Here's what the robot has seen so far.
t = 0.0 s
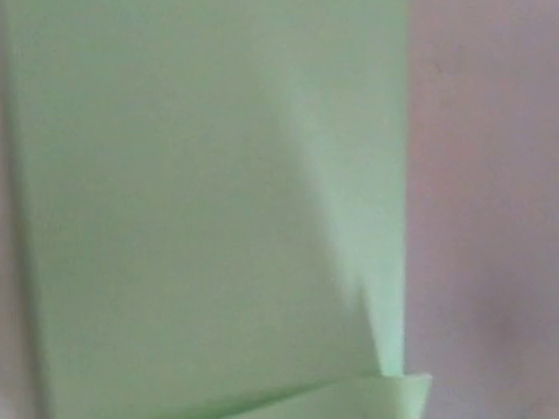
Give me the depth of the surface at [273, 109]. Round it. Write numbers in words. fifteen centimetres
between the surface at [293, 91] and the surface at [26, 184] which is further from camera the surface at [293, 91]
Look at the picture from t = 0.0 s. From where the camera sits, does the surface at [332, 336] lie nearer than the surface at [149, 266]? no
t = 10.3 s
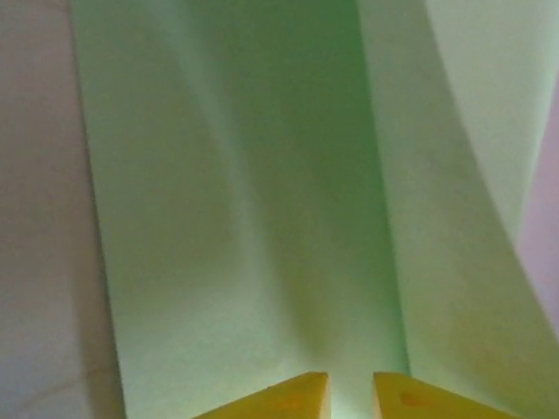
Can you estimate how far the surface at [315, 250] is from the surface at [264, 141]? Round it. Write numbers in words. two centimetres
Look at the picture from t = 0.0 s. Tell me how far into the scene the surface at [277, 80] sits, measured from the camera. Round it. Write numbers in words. fifteen centimetres
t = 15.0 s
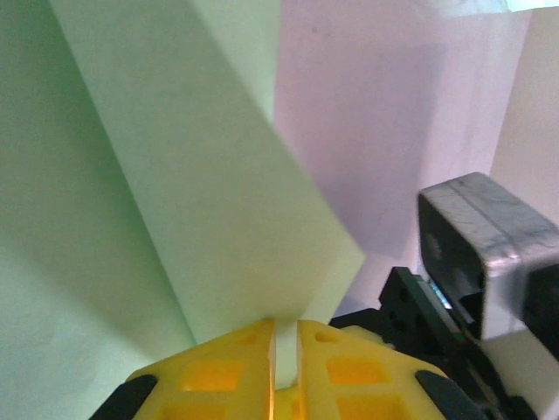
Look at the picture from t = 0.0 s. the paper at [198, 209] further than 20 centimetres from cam no
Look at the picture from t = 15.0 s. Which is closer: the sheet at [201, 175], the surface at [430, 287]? the sheet at [201, 175]
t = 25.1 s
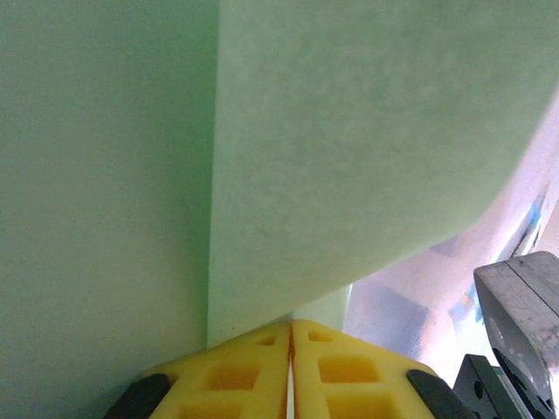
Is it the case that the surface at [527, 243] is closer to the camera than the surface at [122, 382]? no
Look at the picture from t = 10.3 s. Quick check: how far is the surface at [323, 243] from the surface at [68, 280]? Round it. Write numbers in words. four centimetres
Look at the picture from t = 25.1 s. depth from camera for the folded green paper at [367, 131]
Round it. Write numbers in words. seven centimetres
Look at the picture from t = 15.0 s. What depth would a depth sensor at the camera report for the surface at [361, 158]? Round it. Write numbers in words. eighteen centimetres
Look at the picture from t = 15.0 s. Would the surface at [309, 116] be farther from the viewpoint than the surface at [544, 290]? yes
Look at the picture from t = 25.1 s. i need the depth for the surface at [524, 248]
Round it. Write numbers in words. thirty-six centimetres
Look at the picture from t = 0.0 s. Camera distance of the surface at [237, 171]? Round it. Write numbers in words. fifteen centimetres
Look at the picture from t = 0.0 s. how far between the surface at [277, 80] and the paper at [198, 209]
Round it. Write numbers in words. four centimetres
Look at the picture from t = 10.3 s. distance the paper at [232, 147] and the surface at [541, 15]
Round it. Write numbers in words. eight centimetres
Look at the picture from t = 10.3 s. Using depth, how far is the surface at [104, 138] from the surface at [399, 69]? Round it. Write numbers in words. five centimetres
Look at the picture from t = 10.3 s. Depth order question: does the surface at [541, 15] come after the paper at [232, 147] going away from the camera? yes
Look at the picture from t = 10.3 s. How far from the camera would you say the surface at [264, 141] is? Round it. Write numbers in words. eight centimetres
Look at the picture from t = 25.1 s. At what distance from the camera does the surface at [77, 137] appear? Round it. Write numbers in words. four centimetres
